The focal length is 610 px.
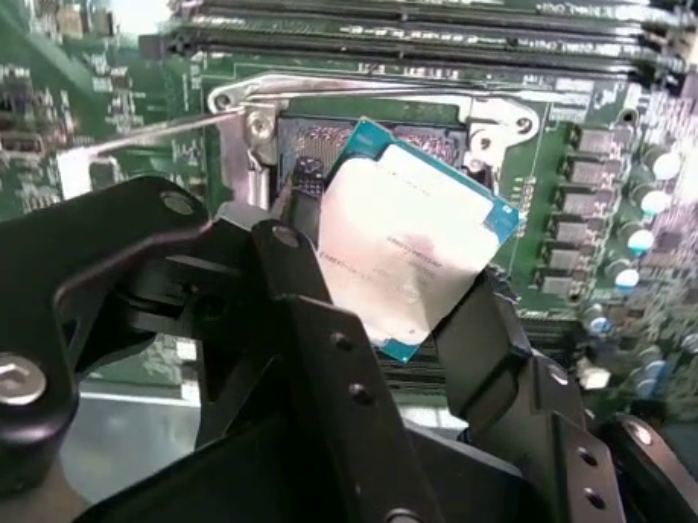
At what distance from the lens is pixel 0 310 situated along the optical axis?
6.8 cm

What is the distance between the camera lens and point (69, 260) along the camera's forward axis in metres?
0.080

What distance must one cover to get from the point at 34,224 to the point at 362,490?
58 millimetres

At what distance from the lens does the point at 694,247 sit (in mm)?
209

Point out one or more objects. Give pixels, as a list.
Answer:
- open cpu socket [431,139]

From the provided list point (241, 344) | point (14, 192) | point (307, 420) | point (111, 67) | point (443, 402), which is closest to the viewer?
point (307, 420)

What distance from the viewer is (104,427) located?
9.02 inches

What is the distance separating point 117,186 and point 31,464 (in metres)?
0.053

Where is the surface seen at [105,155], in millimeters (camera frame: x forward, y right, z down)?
(201, -81, -35)

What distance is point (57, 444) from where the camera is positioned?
6.1 cm

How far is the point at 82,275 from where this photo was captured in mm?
80

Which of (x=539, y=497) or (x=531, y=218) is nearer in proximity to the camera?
(x=539, y=497)

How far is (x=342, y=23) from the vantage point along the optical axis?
176 millimetres

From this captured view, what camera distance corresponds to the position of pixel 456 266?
147 mm

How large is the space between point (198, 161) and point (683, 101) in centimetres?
15.4

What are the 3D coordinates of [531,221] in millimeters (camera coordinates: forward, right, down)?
(206, 62, -14)

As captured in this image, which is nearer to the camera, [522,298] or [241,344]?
[241,344]

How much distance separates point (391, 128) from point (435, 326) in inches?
2.67
